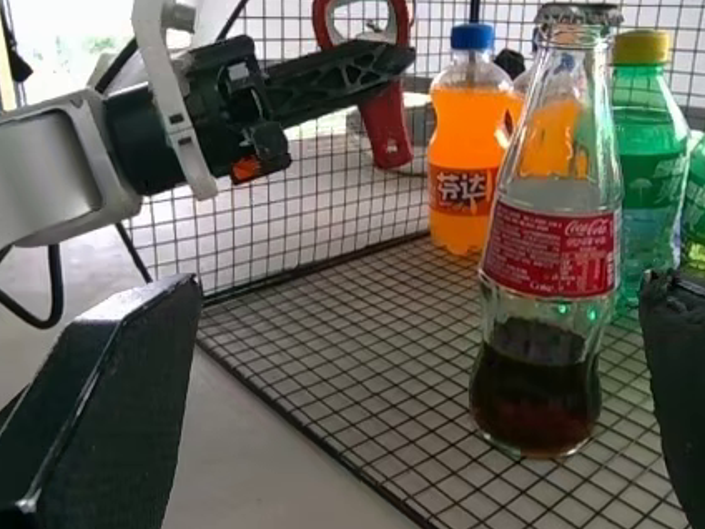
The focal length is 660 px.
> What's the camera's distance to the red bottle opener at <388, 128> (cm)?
approximately 30.9 cm
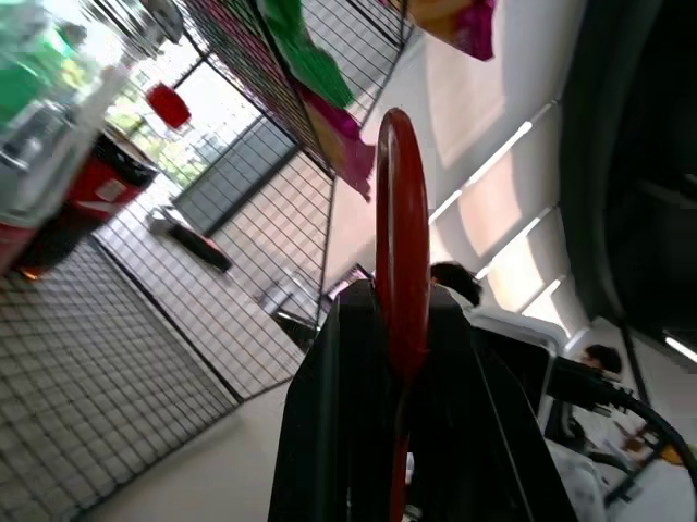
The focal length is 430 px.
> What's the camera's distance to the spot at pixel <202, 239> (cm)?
approximately 67.7 cm
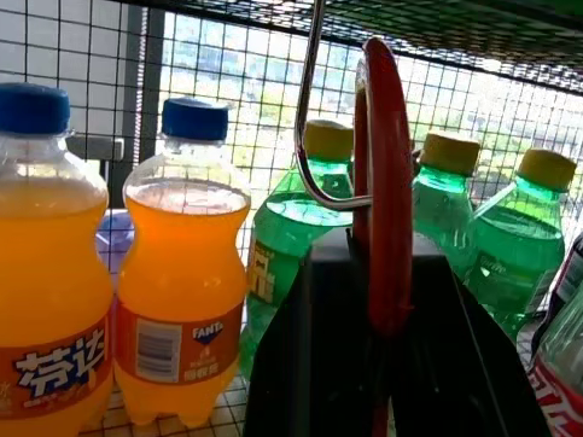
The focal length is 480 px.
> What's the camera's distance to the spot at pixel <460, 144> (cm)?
approximately 25.1 cm
